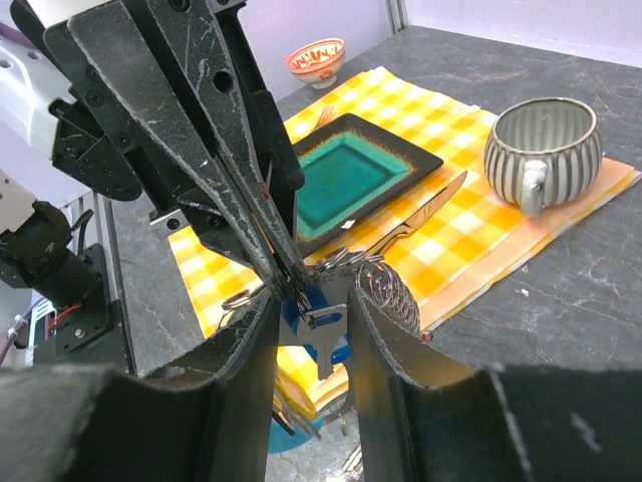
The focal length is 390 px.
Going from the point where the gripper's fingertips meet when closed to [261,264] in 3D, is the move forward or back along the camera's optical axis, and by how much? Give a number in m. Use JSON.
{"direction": "back", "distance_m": 0.020}

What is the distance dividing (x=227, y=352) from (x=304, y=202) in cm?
41.9

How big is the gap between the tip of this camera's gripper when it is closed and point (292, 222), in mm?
40

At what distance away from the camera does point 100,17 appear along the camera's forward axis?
0.132 meters

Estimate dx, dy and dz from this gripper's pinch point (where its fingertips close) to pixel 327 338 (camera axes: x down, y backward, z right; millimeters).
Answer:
(20, -16, 5)

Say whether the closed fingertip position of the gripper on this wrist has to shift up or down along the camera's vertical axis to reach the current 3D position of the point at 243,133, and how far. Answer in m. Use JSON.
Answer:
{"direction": "up", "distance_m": 0.060}

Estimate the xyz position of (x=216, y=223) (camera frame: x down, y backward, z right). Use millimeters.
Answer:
(-9, -182, -48)

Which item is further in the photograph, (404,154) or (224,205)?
(404,154)

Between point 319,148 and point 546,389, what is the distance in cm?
55.4

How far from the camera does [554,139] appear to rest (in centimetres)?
38.7

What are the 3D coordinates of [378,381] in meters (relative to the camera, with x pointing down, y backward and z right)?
(0.027, -0.077, 0.012)

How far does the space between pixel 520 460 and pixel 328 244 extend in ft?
1.343

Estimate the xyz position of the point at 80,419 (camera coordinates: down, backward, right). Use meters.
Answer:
(0.014, -0.032, -0.019)

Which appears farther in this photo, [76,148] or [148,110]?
[76,148]

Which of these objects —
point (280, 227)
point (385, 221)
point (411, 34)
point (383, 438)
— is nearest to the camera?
point (383, 438)

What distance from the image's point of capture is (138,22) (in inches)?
5.41

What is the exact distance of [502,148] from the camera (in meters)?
0.358

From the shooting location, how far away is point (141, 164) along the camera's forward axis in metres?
0.182

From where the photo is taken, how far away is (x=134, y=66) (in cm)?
13.6

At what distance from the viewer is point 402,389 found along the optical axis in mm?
61

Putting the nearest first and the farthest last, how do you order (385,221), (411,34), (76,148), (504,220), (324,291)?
(324,291) → (76,148) → (504,220) → (385,221) → (411,34)

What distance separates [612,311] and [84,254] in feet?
2.110

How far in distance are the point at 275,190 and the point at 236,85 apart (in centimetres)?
5.7

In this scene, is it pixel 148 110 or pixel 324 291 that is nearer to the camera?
pixel 148 110

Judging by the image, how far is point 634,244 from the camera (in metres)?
0.333

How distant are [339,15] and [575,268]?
0.707m

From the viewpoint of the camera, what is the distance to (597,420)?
0.031m
